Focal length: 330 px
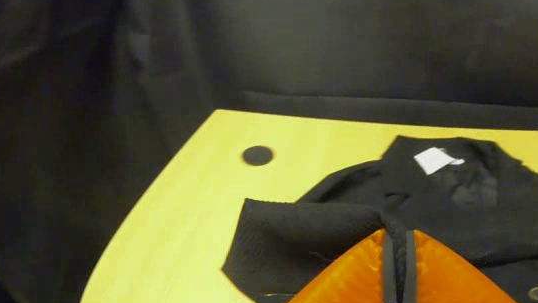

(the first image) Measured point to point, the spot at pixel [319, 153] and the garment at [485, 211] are 25 centimetres apart.
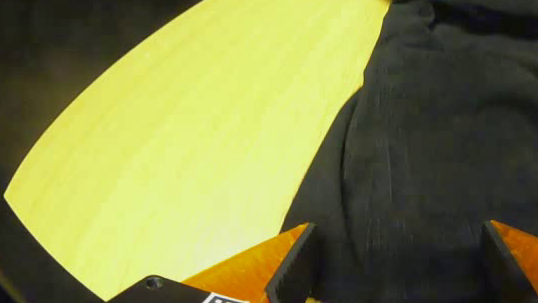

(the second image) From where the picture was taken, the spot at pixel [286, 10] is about 36 centimetres away.
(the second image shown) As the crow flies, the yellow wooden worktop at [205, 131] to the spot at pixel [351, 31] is 19 centimetres.
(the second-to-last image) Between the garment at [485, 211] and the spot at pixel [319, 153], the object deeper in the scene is the spot at pixel [319, 153].
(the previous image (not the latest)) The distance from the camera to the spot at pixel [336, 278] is 10 centimetres.
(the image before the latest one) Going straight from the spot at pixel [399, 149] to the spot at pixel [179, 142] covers 64 centimetres.
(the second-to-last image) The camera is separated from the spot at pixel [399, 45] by 54 centimetres.
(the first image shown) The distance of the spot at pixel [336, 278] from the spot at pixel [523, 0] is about 66 centimetres.
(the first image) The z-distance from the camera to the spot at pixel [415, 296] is 8 centimetres.
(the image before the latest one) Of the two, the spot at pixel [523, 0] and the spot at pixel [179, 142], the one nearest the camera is the spot at pixel [523, 0].
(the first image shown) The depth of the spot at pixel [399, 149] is 45 centimetres.
